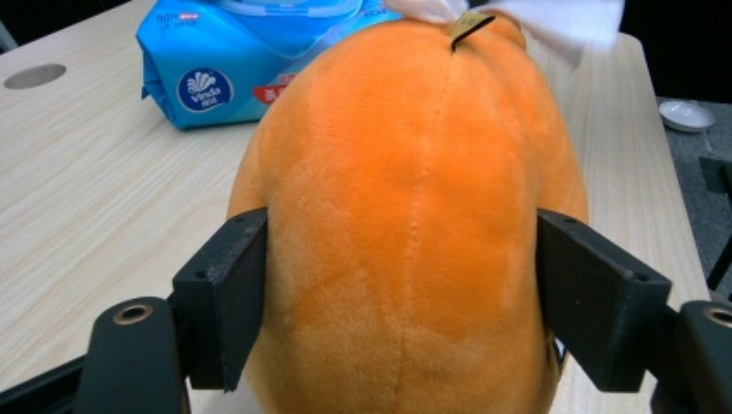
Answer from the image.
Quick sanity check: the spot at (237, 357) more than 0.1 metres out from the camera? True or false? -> False.
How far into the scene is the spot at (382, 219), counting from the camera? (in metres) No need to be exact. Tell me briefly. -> Measured from the camera, the spot at (382, 219) is 0.07 metres away.
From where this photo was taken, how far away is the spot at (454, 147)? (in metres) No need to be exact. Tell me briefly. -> The distance from the camera to the spot at (454, 147) is 0.07 metres.
